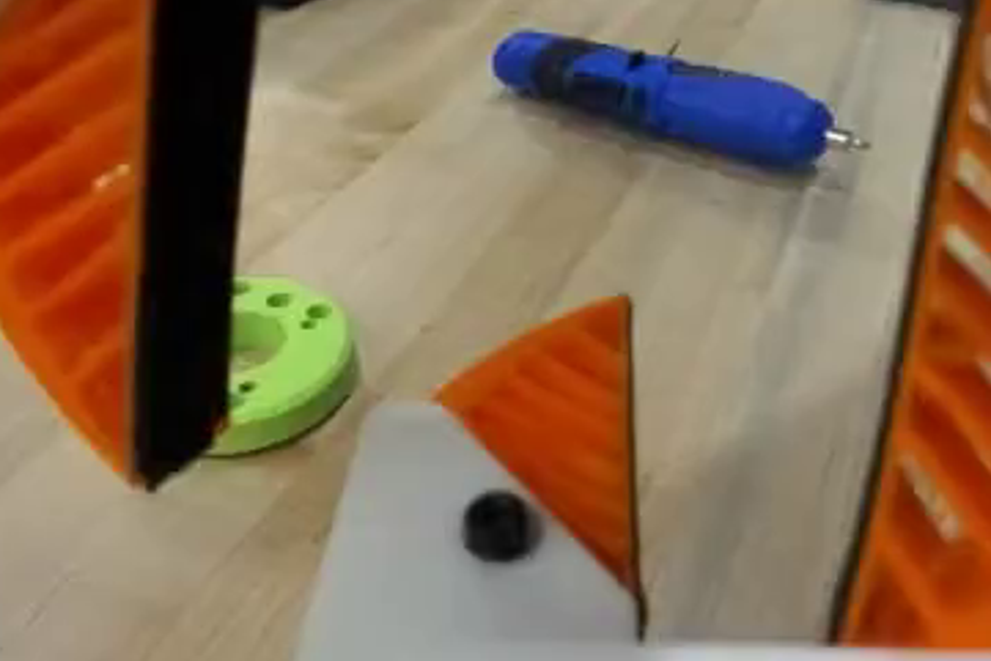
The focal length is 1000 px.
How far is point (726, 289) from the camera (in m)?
0.47
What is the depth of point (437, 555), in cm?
10.1
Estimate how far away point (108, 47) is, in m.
0.13
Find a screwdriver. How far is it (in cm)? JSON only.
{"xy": [739, 116], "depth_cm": 54.5}
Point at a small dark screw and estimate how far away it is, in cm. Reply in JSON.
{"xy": [503, 530], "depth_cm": 10.3}
